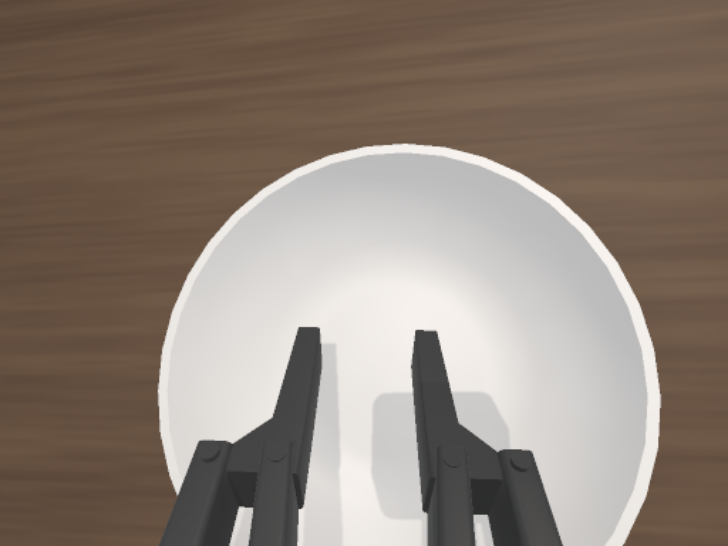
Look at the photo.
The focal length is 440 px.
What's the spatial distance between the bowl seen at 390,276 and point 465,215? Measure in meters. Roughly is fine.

Approx. 0.04 meters

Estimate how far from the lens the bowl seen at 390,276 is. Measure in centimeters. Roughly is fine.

Approx. 16 centimeters

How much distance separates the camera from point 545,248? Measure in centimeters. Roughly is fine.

Approx. 14 centimeters

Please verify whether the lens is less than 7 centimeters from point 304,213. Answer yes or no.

No

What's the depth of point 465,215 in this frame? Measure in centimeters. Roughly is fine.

Approx. 15 centimeters

